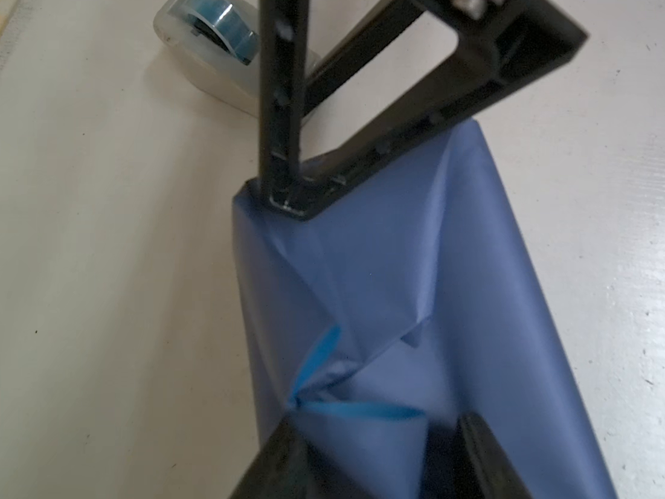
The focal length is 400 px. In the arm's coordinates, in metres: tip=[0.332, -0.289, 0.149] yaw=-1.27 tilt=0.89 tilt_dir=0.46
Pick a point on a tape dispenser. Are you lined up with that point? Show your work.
Tape dispenser: pixel (208, 34)
Going straight down, the gripper lands at: (427, 414)
Error right in the image ≈ -0.132 m
Error up in the image ≈ 0.216 m
Image right, in the arm's axes = (cos(yaw), sin(yaw)) = (cos(-1.27), sin(-1.27)) = (0.296, -0.955)
Image up, in the arm's axes = (-sin(yaw), cos(yaw)) = (0.955, 0.296)
Move = error right × image right + error up × image up = -0.132 × (0.296, -0.955) + 0.216 × (0.955, 0.296) = (0.167, 0.190) m
Target = tip + move = (0.332, -0.289) + (0.167, 0.190) = (0.499, -0.099) m
Distance to move = √(0.167² + 0.190²) = 0.253 m
Lined up (within 0.02 m)? 0.253 ≥ 0.02, so no
